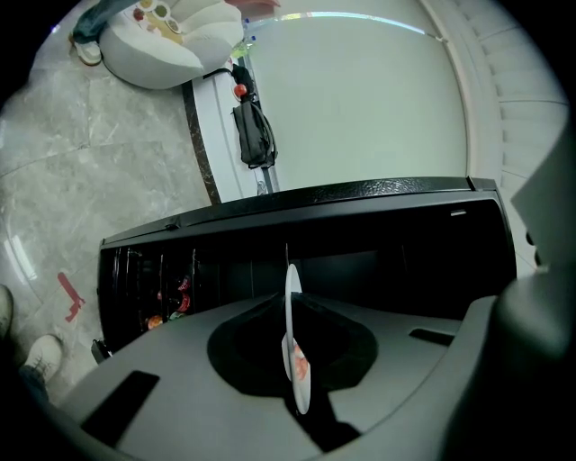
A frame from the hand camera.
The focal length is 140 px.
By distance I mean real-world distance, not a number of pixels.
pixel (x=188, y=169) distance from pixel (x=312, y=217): 984 mm.
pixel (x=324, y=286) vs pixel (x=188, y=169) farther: Pixel (x=188, y=169).
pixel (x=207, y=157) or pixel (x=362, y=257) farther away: Pixel (x=207, y=157).
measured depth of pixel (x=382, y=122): 739 mm.
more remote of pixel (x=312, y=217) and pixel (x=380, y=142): Pixel (x=380, y=142).
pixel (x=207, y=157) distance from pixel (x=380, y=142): 1260 mm.
